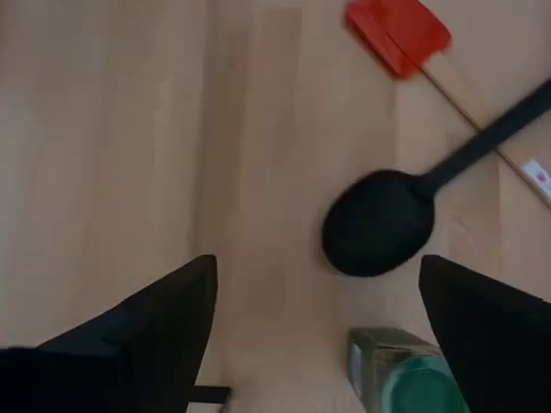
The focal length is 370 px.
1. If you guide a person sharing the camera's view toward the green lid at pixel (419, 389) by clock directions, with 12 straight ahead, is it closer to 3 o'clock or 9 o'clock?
3 o'clock
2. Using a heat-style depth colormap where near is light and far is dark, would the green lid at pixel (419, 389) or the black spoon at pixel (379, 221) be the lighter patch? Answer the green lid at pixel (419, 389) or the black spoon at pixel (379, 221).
The green lid
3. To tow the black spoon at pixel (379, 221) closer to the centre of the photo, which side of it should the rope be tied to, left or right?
Left
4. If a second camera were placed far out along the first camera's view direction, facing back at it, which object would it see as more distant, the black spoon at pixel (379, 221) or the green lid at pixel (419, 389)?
The green lid
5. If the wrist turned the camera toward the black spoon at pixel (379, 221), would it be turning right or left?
Right
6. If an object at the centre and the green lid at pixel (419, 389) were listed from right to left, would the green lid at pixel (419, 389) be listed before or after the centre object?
Before
